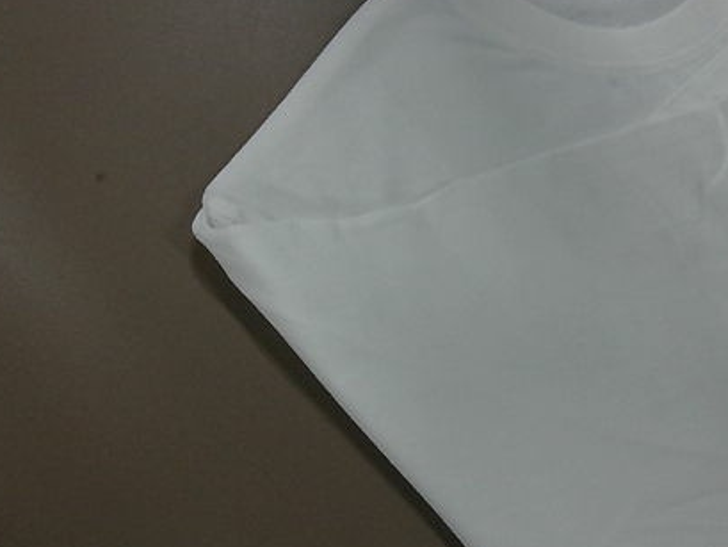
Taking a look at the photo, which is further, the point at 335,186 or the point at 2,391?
the point at 335,186

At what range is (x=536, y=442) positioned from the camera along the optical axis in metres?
0.334

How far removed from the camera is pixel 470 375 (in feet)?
1.114

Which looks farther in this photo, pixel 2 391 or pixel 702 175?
pixel 702 175

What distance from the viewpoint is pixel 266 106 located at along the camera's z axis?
0.366 metres

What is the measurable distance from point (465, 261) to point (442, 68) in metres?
0.092

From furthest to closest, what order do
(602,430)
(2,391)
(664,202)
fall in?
1. (664,202)
2. (602,430)
3. (2,391)

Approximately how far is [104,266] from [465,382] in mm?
154

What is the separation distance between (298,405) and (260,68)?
0.151 meters

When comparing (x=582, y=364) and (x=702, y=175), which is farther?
(x=702, y=175)

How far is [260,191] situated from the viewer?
13.85 inches

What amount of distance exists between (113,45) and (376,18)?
0.390 feet

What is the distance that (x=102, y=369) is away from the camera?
32.2 cm

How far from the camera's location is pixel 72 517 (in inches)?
12.00

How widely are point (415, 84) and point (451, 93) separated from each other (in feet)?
0.055

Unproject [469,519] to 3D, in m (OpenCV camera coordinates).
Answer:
(0.041, 0.096, 0.321)

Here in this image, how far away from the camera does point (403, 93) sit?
37.4 centimetres

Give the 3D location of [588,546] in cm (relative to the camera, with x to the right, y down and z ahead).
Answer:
(8.8, 10.6, 32.3)

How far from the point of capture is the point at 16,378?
0.317m

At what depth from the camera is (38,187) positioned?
13.41 inches

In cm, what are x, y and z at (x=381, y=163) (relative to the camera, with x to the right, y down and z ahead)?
(0.8, -4.8, 36.3)

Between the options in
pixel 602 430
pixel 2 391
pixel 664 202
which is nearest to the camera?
pixel 2 391

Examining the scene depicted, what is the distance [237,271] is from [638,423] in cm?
17.6
